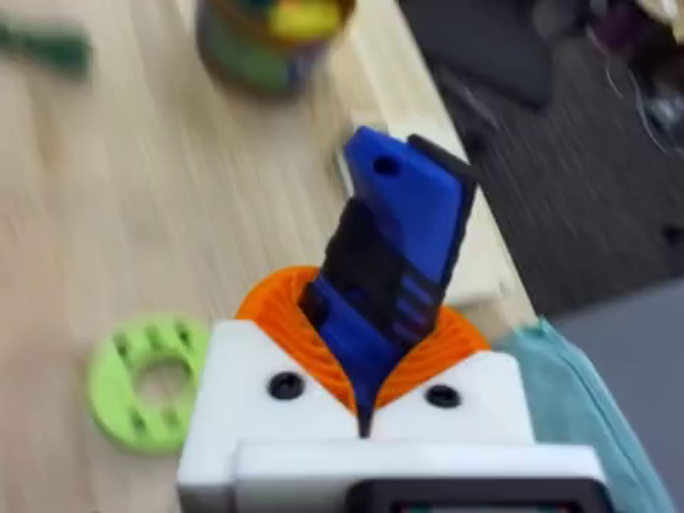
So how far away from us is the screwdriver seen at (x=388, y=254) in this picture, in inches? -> Approx. 5.8in
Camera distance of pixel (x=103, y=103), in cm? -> Approx. 43.1cm
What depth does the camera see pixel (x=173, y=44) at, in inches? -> Approx. 19.1in
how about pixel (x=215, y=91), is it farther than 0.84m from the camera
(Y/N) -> N
